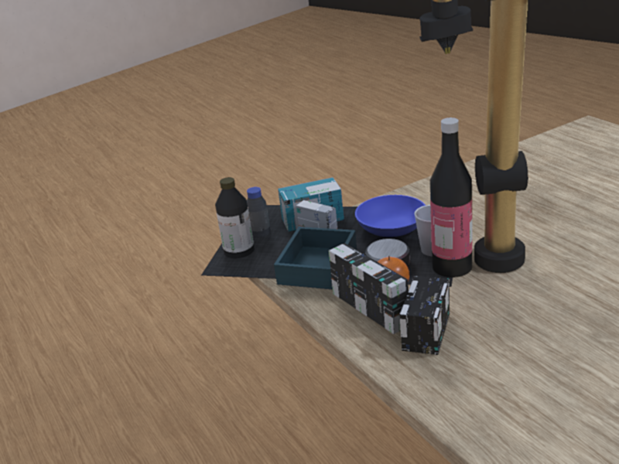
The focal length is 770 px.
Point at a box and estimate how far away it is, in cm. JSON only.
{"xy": [316, 215], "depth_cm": 161.3}
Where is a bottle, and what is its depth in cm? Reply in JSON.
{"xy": [258, 213], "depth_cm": 165.1}
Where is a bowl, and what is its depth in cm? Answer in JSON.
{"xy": [388, 215], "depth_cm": 169.0}
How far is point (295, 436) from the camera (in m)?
1.99
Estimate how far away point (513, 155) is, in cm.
136.1
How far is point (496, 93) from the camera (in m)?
1.30
